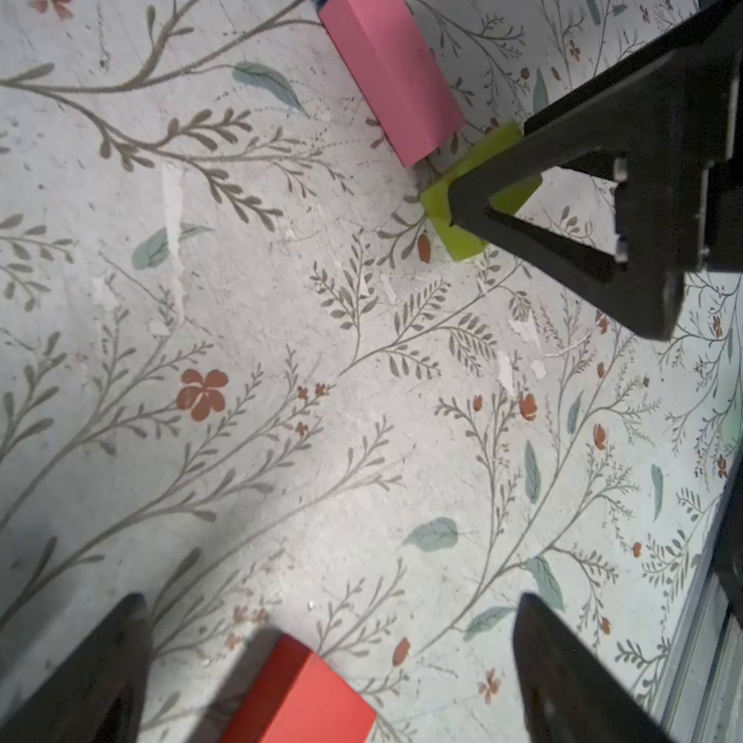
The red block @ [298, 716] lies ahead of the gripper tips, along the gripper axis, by 0.6 cm.
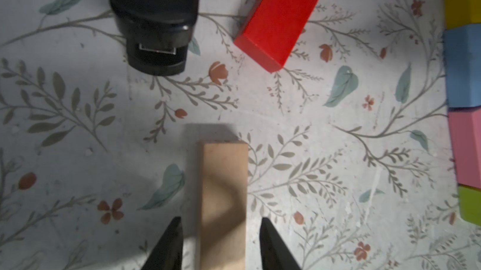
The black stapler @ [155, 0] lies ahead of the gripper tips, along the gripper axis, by 0.8 cm.
